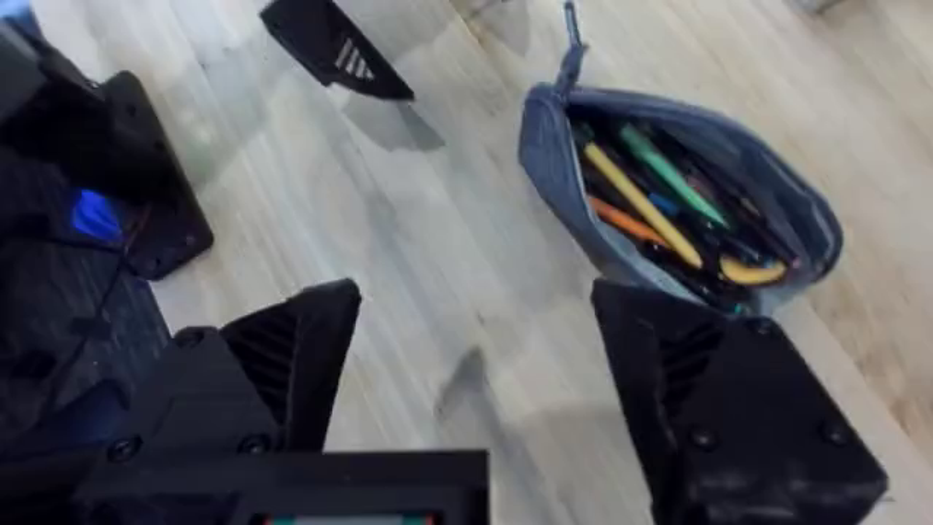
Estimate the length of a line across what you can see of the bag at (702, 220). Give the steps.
True size ~ 22.8 cm
Endpoints: (528, 98), (800, 289)
Apparent size = sqrt((800 - 528)**2 + (289 - 98)**2) = 332 px
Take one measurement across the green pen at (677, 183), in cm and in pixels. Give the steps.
True size ~ 9.3 cm
Endpoints: (622, 128), (716, 222)
Apparent size = sqrt((716 - 622)**2 + (222 - 128)**2) = 133 px
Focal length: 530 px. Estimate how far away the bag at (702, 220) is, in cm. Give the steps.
Depth = focal length * true size / apparent size = 530 * 22.8 / 332 = 36.4 cm
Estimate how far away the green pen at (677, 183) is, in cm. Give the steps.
Depth = focal length * true size / apparent size = 530 * 9.3 / 133 = 37.1 cm
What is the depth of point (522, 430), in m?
0.400
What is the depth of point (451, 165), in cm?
44.7
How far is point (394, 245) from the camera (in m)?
0.442
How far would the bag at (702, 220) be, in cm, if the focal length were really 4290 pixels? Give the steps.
Depth = focal length * true size / apparent size = 4290 * 22.8 / 332 = 294.6 cm
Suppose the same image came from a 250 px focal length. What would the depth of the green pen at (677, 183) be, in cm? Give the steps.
Depth = focal length * true size / apparent size = 250 * 9.3 / 133 = 17.5 cm
